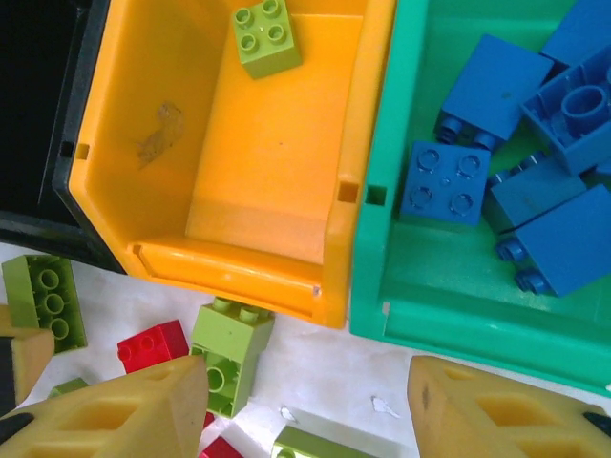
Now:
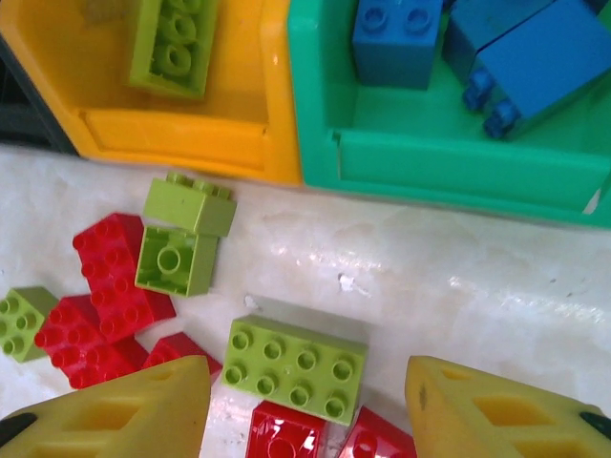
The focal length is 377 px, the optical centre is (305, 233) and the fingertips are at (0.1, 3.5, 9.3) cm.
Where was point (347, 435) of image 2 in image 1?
out of view
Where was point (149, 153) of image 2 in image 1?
[199, 285]
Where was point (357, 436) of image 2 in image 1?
out of view
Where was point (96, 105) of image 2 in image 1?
[148, 237]
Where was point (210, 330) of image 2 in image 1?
[248, 438]
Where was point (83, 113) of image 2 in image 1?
[136, 247]
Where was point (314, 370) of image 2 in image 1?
out of view
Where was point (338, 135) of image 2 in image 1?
[387, 305]
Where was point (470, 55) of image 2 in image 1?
[506, 222]
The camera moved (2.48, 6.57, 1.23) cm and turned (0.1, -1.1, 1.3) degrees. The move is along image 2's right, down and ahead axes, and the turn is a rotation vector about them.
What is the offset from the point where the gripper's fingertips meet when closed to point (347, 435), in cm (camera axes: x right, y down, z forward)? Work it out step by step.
In image 1: out of view, so can't triangulate
Depth by eye ~ 17.4 cm
Right of the camera = (x - centre x) * depth / focal length = (347 - 305) * 17.4 / 377 = 1.9 cm
Down from the camera = (y - centre y) * depth / focal length = (435 - 233) * 17.4 / 377 = 9.3 cm
From the fingertips = (right, down, depth) - fingertips = (1.9, 9.3, 17.4) - (0.1, 3.5, 9.3) = (1.8, 5.8, 8.1) cm
Between the fingers? no
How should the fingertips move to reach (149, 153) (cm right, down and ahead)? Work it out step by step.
In image 1: (199, 285)
Lens distortion: small
Corrected for the turn = (199, 285) rotated by (-0.1, 1.1, -1.3) degrees = (208, 288)
Parallax in y = 288 - 153 = 135 px
Pixels from centre = 288 - 233 = 55 px
Depth = (focal length * move down - pixels from centre * move ahead) / parallax = (377 * 6.57 - 55 * 1.23) / 135 = (2476.89 - 67.65) / 135 = 2409.24 / 135 = 17.8 cm
Right of the camera = (x - centre x) * depth / focal length = (149 - 305) * 17.8 / 377 = -7.4 cm
Down from the camera = (y - centre y) * depth / focal length = (153 - 233) * 17.8 / 377 = -3.8 cm
From the fingertips = (right, down, depth) - fingertips = (-7.4, -3.8, 17.8) - (0.1, 3.5, 9.3) = (-7.5, -7.3, 8.5) cm
Between the fingers? no
